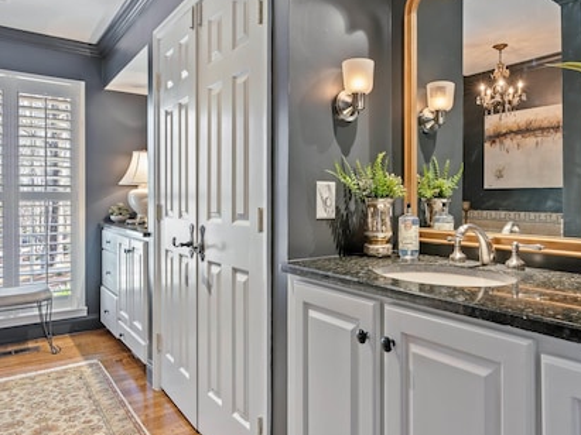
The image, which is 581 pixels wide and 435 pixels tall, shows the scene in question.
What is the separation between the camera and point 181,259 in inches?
102

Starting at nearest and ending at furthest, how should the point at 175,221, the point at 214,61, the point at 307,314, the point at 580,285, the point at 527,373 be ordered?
the point at 527,373, the point at 580,285, the point at 307,314, the point at 214,61, the point at 175,221

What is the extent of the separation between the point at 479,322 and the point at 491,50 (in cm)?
111

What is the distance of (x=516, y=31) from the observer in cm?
154

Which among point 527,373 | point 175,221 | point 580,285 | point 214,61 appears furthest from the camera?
point 175,221

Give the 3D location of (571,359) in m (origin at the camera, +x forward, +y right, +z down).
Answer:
(0.83, 0.53, 0.27)

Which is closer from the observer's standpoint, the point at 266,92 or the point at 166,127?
the point at 266,92

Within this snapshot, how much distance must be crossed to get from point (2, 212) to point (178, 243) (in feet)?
7.35

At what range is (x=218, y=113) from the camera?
2202 millimetres

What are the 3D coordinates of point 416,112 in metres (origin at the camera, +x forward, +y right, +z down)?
(1.85, 0.53, -0.44)

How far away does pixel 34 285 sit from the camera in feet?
12.8

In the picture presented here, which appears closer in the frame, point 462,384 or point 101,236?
point 462,384

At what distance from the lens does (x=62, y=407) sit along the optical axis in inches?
109

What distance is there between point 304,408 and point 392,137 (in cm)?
114

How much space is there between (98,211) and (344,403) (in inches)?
141

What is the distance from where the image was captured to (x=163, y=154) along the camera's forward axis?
2895mm

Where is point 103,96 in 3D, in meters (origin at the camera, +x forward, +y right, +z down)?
(4.37, -1.73, -1.14)

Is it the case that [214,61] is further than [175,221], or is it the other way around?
[175,221]

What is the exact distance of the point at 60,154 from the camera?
13.8ft

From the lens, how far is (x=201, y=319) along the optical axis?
93.5 inches

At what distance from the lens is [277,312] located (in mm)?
1792

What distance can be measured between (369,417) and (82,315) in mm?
3673

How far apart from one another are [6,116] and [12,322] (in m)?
1.71
